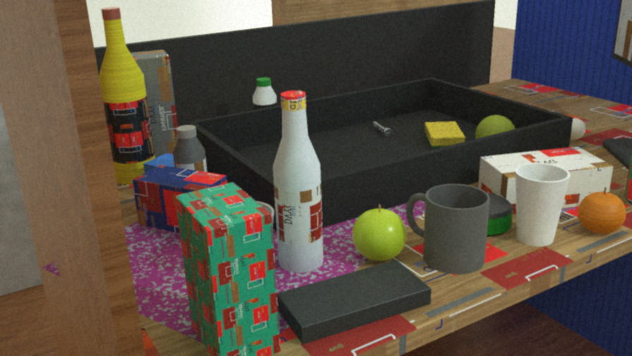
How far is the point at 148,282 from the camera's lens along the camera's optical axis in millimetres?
801

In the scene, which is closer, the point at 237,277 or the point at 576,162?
the point at 237,277

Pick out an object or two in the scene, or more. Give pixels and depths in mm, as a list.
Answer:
- box (229, 270): 598 mm
- sponge (443, 134): 1221 mm
- bottle (124, 103): 1055 mm

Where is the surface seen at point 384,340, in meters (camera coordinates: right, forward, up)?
(0.074, 0.676, -0.176)

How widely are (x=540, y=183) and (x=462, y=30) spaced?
1.02m

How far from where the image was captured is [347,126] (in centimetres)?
137.0

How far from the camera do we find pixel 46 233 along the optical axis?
0.86 meters

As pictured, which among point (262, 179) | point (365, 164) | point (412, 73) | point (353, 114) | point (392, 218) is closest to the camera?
point (392, 218)

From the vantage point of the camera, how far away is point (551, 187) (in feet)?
2.66

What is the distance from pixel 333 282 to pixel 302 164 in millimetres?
146

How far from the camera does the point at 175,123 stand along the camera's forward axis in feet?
3.84

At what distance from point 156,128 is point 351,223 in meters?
0.45

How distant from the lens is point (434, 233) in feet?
2.60

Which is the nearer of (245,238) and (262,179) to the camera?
(245,238)

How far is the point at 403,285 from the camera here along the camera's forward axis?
0.73 meters

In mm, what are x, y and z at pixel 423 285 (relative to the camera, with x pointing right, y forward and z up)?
(127, 733, -126)

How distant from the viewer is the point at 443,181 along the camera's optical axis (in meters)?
1.02

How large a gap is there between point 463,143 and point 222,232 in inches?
22.50
